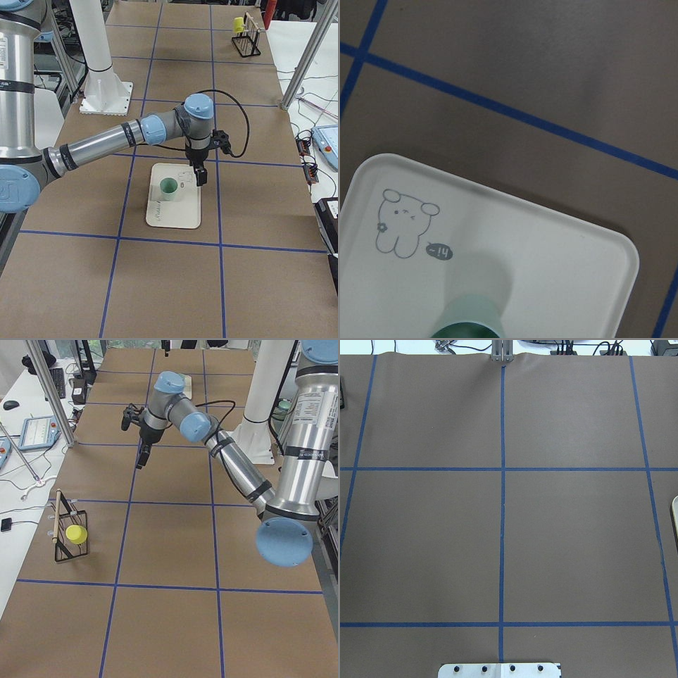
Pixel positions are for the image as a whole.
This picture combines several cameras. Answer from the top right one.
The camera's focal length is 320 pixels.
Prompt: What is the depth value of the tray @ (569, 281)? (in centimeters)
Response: The depth is 35.0 centimeters.

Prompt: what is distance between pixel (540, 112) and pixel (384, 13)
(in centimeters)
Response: Just about 18.9 centimeters.

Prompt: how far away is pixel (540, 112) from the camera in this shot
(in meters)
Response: Approximately 0.345 meters.

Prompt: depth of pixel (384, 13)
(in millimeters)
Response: I'd estimate 331 millimeters.

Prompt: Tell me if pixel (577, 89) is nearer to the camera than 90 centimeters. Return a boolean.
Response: true

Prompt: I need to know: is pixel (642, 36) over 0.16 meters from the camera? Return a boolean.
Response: true

